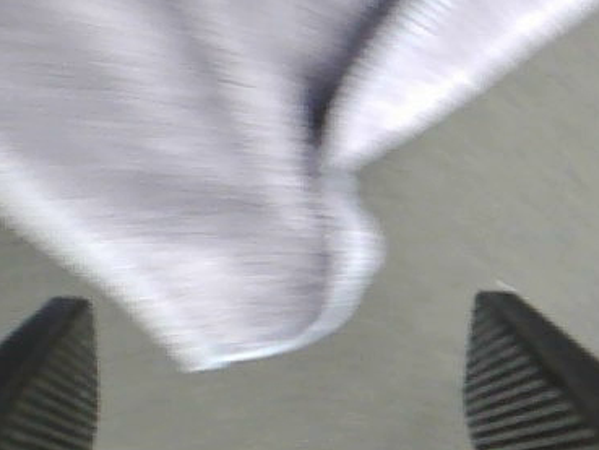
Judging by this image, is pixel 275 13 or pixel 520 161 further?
pixel 520 161

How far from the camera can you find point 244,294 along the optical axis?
0.694 ft

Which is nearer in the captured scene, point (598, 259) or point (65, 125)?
point (65, 125)

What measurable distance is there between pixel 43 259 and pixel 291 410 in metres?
0.086

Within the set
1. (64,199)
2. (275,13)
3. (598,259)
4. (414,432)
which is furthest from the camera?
(414,432)

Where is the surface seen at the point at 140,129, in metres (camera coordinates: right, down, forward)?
(-0.036, -0.022, 0.180)

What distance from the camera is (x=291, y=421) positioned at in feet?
0.793

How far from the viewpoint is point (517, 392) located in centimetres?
10.4

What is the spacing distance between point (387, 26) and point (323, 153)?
34mm

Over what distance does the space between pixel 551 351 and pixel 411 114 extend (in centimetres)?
9.4

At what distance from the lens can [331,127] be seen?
0.186m

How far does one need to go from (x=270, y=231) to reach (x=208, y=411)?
6.5 centimetres

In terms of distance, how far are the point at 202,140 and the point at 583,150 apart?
0.307 ft

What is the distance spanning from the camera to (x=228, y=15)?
0.546ft

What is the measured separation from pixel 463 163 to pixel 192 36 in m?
0.074

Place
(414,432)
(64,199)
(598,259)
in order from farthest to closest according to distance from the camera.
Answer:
(414,432) > (598,259) > (64,199)

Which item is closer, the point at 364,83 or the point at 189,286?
the point at 364,83

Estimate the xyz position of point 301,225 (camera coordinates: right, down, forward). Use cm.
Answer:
(0.0, 0.0, 20.1)

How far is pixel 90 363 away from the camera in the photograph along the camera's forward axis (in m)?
0.117

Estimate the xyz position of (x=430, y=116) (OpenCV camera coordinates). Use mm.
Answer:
(31, -26, 188)

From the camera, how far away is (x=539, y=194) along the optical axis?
0.672 ft

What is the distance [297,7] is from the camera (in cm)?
16.8

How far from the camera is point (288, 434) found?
0.803ft
